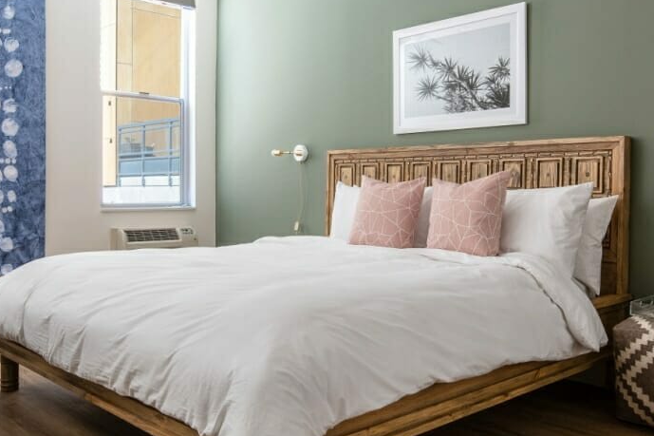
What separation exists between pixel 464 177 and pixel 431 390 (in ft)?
5.88

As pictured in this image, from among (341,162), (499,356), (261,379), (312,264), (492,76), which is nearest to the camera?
(261,379)

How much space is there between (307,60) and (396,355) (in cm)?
321

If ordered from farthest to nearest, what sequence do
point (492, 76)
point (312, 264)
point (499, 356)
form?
point (492, 76), point (312, 264), point (499, 356)

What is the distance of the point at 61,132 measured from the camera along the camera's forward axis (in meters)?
4.82

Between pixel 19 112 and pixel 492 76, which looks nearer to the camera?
pixel 492 76

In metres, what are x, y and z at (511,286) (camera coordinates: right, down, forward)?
(0.70, 0.26, 2.62)

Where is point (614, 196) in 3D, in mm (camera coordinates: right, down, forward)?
(1323, -101, 3159)

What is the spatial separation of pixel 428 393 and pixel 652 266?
1.52 metres

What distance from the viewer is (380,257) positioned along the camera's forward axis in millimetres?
3051

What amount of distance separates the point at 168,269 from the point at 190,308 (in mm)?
703

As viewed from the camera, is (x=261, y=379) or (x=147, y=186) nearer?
(x=261, y=379)

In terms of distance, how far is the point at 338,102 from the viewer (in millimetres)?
4673

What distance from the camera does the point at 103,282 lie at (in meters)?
2.58

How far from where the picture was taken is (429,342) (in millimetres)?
2187

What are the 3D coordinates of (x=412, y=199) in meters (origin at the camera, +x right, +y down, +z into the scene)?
(0.43, -0.10, 3.51)

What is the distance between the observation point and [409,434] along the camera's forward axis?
2173 millimetres

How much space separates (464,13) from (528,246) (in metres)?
1.49

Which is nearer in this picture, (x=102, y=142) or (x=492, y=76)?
(x=492, y=76)

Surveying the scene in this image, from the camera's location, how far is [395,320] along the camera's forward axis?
6.99 feet

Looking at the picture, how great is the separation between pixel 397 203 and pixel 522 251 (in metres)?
0.69

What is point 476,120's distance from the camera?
3.80m

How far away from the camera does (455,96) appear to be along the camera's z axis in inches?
154
